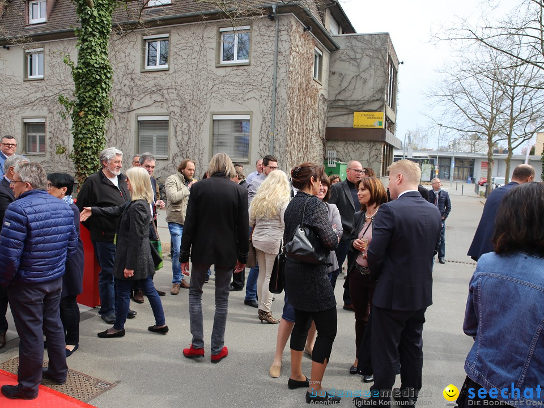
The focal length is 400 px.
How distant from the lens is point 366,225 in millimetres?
4298

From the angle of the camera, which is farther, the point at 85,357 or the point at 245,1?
the point at 245,1

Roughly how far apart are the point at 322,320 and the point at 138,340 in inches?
88.0

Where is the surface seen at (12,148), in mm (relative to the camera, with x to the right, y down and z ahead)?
(-3397, -724, 5272)

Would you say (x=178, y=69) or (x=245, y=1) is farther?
(x=178, y=69)

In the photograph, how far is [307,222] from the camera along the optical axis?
3358 millimetres

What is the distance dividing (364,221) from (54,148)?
1781 cm

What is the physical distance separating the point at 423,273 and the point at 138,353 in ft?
9.54

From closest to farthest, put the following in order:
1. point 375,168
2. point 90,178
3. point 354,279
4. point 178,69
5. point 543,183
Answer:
1. point 543,183
2. point 354,279
3. point 90,178
4. point 178,69
5. point 375,168

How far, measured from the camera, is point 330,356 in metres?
4.29

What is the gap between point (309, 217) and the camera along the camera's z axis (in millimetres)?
3374

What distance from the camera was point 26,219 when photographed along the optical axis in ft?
10.1

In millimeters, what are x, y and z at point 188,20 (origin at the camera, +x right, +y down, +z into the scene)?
(-3194, -7073, 15537)

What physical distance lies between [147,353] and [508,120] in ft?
85.4

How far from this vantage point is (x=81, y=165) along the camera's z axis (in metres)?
8.12

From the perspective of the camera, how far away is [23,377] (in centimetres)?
322

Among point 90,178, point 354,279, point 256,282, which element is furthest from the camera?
point 256,282

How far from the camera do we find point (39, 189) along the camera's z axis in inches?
129

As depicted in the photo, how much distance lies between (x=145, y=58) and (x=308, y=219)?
51.2 feet

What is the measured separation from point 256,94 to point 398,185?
41.4ft

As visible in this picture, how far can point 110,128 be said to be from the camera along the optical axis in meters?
17.3

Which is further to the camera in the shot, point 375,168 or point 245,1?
point 375,168

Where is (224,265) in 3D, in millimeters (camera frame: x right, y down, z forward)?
(-477, 612, 4023)
